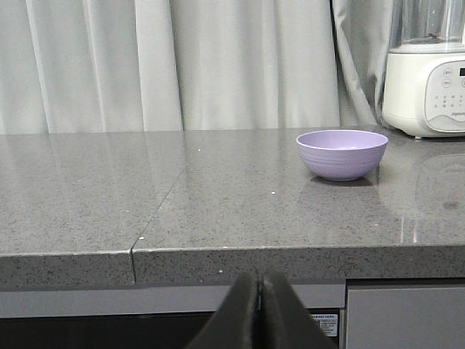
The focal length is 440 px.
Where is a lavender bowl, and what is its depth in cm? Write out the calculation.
Pixel: (336, 154)
Opposite edges: (301, 155), (382, 155)
Span in pixels = 382 − 301 = 81 px
True span ≈ 11.4 cm
Depth = focal length × true span ÷ span in pixels = 440 × 11.4 ÷ 81 = 61.9 cm
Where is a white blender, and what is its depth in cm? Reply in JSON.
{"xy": [442, 87], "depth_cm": 81.8}
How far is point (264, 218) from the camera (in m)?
0.526
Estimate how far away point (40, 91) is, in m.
1.049
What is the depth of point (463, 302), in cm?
48.7
